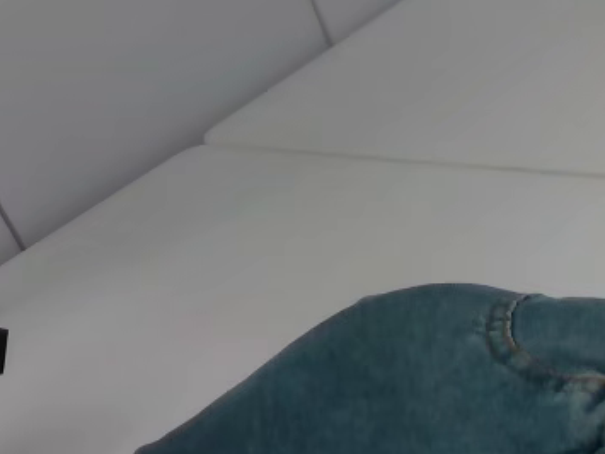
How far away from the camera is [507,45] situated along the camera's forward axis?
0.875 metres

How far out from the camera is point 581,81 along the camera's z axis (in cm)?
74.3

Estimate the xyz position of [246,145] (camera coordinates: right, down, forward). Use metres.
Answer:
(-0.051, -0.073, 0.928)

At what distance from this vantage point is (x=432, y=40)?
974 mm

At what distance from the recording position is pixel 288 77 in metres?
1.060

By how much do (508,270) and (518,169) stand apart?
4.78 inches

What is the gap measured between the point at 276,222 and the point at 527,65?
0.772 ft

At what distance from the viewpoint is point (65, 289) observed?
795 mm

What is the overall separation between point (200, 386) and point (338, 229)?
16.6 centimetres

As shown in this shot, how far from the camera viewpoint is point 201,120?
1.010 m

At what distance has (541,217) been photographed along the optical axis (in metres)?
0.594

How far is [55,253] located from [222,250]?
211 millimetres

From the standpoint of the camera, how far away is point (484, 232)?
23.83 inches

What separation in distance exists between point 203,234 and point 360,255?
0.586 ft

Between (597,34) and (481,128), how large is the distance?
0.459 ft

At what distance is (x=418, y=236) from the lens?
0.636 m

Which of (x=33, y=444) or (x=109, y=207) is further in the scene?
(x=109, y=207)

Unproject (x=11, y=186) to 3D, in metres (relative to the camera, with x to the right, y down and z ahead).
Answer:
(-0.262, -0.036, 0.913)

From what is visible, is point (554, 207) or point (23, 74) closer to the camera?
point (554, 207)

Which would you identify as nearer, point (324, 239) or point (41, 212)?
point (324, 239)

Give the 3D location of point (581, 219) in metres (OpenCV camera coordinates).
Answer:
(0.151, -0.004, 0.577)
